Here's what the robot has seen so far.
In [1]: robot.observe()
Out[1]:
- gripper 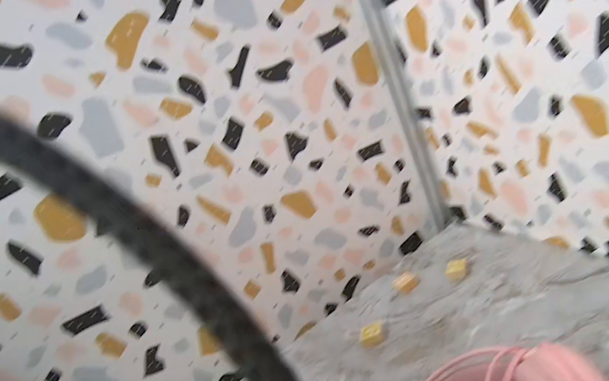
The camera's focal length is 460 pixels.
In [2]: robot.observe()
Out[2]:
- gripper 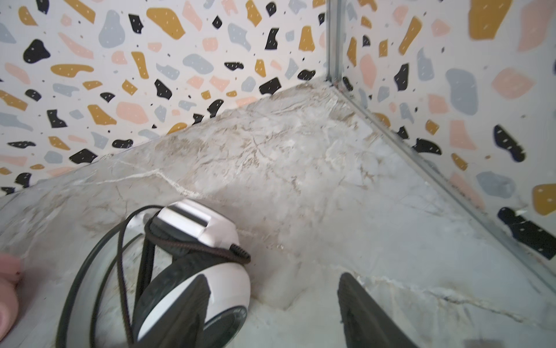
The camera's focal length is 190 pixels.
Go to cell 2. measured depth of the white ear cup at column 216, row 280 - 16.0 cm.
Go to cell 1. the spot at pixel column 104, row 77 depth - 71.9 cm.
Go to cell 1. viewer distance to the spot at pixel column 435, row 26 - 71.1 cm.
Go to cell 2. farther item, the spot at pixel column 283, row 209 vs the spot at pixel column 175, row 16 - The spot at pixel column 175, row 16.
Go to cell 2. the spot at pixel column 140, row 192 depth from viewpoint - 37.1 cm.
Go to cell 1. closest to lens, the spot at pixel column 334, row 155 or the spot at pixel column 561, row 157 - The spot at pixel column 561, row 157.
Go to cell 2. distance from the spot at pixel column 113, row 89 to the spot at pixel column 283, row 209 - 43.8 cm.
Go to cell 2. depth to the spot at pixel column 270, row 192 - 30.6 cm.
